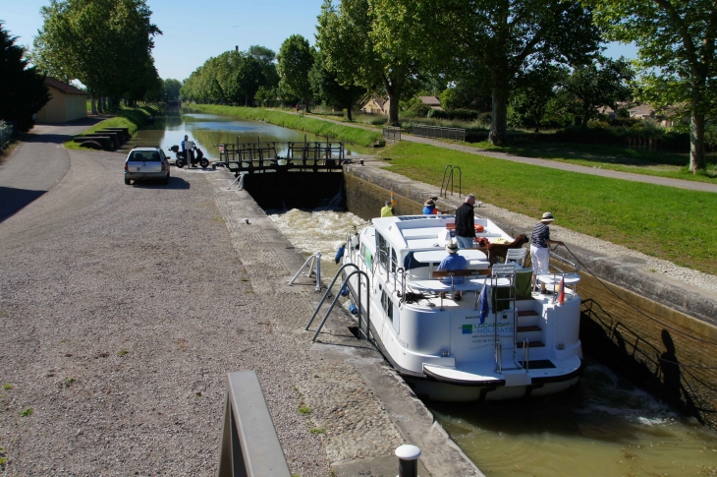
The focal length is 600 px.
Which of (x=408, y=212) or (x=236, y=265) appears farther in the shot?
(x=408, y=212)

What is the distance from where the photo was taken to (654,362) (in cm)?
1016

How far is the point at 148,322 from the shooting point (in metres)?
9.52

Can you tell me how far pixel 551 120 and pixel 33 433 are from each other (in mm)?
48979

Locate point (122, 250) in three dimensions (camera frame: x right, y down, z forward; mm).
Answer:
(-5452, 272, 13961)

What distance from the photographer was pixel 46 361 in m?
7.96

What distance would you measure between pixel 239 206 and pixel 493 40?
67.0 feet

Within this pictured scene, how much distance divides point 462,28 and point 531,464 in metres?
29.0

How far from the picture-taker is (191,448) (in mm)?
6020

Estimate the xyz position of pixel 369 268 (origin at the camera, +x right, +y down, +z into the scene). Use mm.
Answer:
(227, 613, 12172)

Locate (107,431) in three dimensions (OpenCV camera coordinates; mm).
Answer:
(-2630, 2018, 6340)

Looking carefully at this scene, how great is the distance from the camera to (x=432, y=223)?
1178 centimetres

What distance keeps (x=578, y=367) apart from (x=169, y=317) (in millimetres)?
6466

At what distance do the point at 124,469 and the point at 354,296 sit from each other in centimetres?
781

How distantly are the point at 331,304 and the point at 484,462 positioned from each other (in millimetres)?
3383

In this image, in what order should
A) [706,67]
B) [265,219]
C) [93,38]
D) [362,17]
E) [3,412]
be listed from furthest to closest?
[93,38]
[362,17]
[706,67]
[265,219]
[3,412]

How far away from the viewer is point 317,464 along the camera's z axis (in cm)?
583

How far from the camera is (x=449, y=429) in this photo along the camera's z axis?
9102mm

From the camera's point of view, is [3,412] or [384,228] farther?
[384,228]

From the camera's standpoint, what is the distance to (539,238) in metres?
10.5

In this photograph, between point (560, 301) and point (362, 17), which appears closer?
point (560, 301)

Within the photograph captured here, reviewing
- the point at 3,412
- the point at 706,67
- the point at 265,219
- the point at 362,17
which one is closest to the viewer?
the point at 3,412

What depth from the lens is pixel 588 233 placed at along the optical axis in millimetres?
14500
